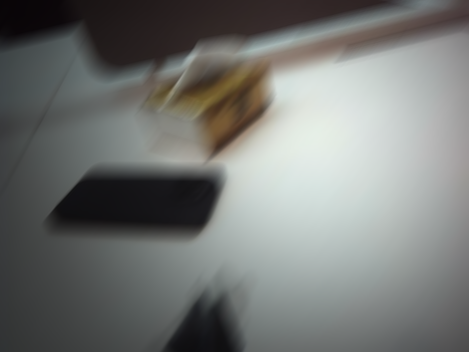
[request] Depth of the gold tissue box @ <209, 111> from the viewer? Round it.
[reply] 36 cm
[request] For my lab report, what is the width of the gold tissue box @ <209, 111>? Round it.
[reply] 8 cm
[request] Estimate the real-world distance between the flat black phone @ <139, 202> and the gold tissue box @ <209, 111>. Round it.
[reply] 12 cm
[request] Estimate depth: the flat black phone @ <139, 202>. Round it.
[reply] 32 cm
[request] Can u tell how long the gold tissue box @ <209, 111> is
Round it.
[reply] 16 cm
